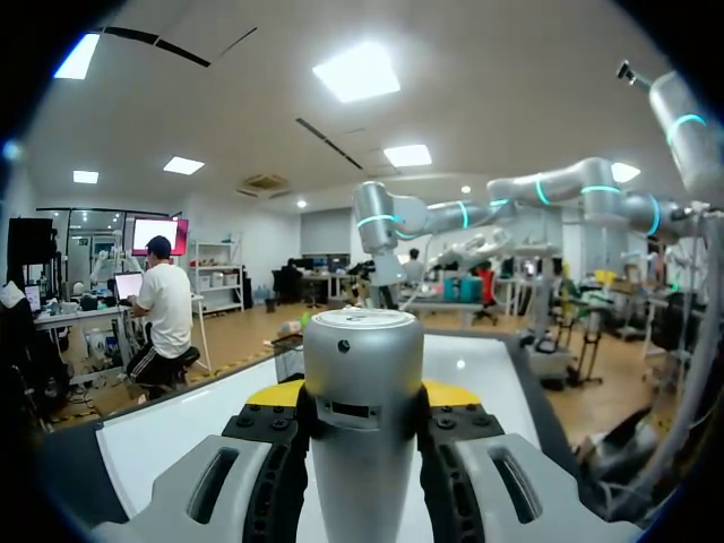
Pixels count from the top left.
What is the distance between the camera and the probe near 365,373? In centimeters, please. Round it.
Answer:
about 8 centimeters
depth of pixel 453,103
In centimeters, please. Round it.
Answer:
about 181 centimeters
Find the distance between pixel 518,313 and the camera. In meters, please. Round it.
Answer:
about 4.29 meters
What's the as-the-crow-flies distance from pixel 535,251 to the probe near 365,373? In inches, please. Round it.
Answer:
about 87 inches
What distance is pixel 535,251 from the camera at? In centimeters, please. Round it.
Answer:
about 170 centimeters
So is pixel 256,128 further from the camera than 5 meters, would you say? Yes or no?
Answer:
no
